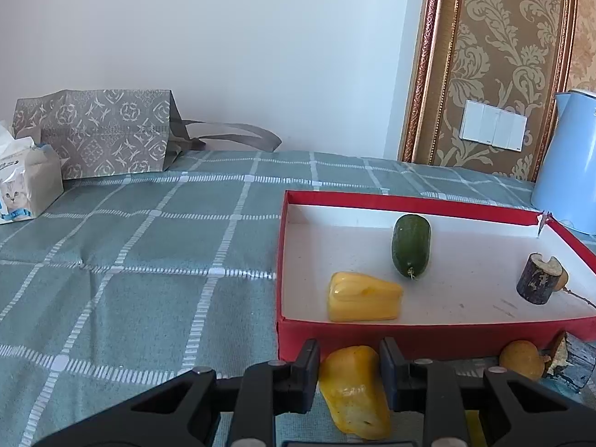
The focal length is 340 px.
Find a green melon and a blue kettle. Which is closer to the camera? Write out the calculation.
Green melon: pixel (411, 244), depth ≈ 26.9 cm
Blue kettle: pixel (591, 166), depth ≈ 43.9 cm
Compare the depths: 26.9 < 43.9
Closer to the camera: green melon
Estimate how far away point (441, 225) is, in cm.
36.1
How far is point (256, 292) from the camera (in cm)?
23.9
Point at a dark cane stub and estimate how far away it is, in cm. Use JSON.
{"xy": [539, 278], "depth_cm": 26.2}
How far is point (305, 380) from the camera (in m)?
0.106
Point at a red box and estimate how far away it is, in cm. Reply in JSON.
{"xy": [467, 338], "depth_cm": 19.1}
